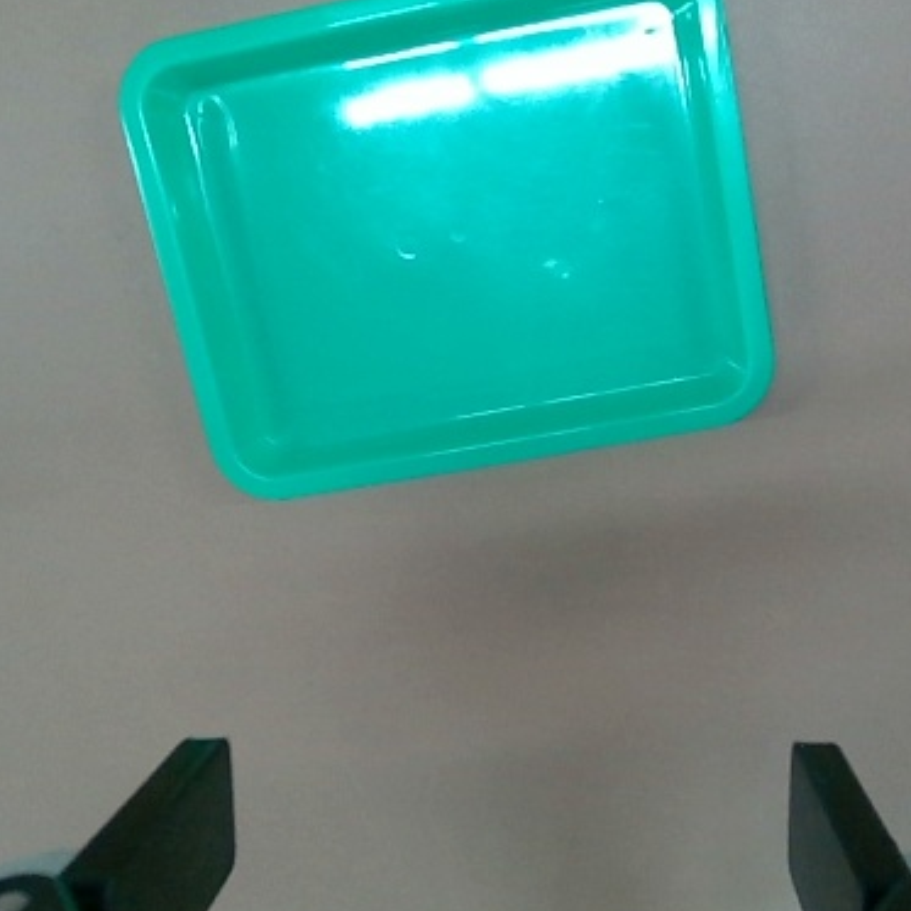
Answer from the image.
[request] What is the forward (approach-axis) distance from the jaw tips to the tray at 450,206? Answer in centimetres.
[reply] 39.9 cm ahead.
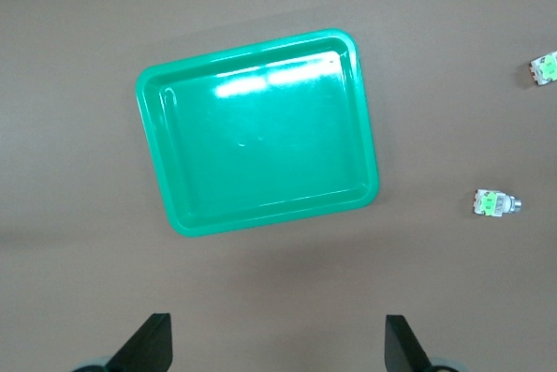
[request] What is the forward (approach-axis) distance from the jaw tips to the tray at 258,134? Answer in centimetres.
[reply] 41.4 cm ahead.
